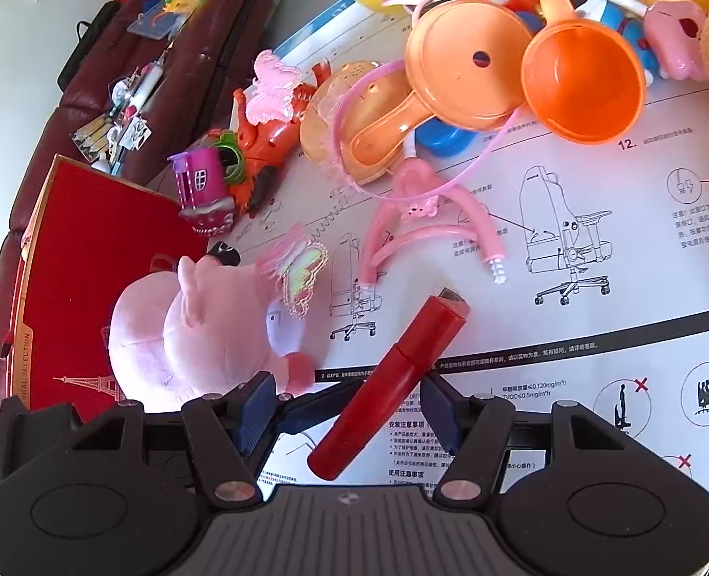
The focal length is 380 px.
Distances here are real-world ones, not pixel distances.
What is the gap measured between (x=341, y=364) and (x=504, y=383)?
119 mm

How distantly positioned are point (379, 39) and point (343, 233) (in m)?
0.219

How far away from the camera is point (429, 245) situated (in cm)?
24.4

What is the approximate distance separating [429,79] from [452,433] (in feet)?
0.650

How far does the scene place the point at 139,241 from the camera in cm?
41.5

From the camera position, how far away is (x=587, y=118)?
161mm

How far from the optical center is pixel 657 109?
6.11 inches

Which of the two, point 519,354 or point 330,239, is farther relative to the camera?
point 330,239

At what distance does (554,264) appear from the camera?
7.41 inches

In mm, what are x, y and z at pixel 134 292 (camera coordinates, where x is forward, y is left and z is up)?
(301, 195, -4)

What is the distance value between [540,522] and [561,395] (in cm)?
14.8

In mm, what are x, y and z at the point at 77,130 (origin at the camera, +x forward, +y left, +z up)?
(1404, 1356, 773)

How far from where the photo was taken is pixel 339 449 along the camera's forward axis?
139mm

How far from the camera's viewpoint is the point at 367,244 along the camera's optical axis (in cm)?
25.9

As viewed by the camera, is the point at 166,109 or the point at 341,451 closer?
the point at 341,451

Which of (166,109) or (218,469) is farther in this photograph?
(166,109)

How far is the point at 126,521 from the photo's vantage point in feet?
0.140

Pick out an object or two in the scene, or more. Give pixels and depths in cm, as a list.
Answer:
- red prism-shaped bar (392, 375): 13.6 cm
- red box (97, 283): 36.0 cm
- pink plush pig (195, 334): 23.5 cm
- white printed sheet (595, 222): 17.6 cm
